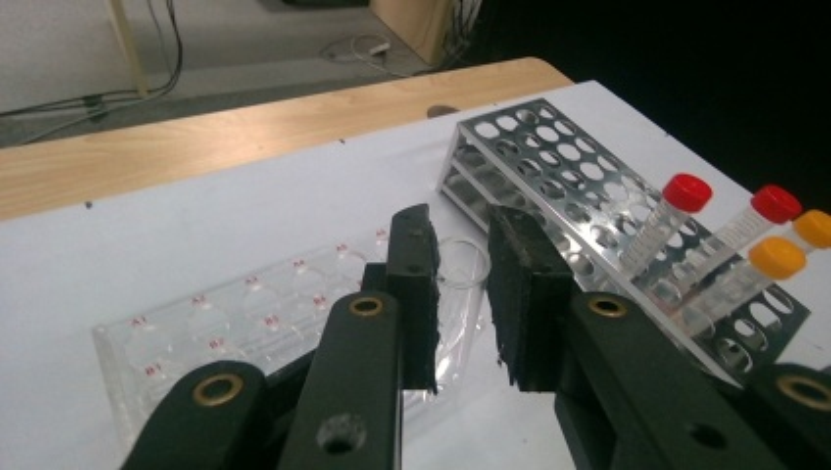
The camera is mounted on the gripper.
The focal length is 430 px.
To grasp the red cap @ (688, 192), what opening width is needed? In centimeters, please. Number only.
2.0
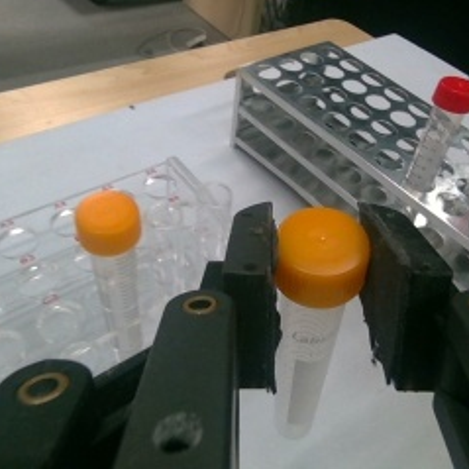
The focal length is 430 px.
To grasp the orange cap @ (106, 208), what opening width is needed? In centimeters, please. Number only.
1.9
